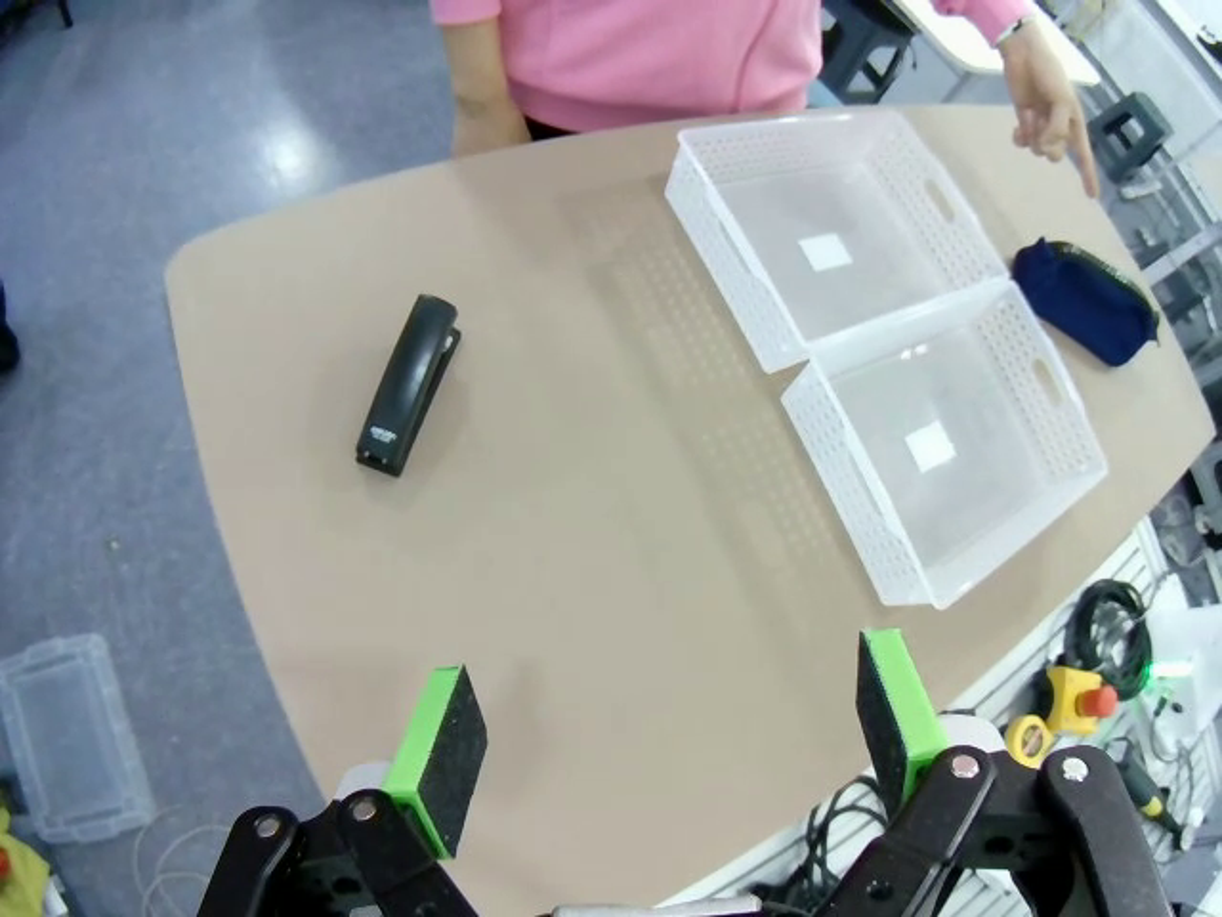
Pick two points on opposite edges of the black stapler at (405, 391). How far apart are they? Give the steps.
Real size ≈ 11.9 cm
Opposite edges: (373, 466), (445, 302)
Apparent size = √((445 - 373)² + (466 - 302)²) = 179 px
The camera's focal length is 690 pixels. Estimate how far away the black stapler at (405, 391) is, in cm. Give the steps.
Distance = focal length × real size / apparent size = 690 × 11.9 / 179 = 45.9 cm
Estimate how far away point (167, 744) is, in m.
1.071
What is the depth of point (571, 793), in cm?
42.8
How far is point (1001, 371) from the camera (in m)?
0.632
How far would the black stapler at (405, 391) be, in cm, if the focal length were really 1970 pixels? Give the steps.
Distance = focal length × real size / apparent size = 1970 × 11.9 / 179 = 131.0 cm
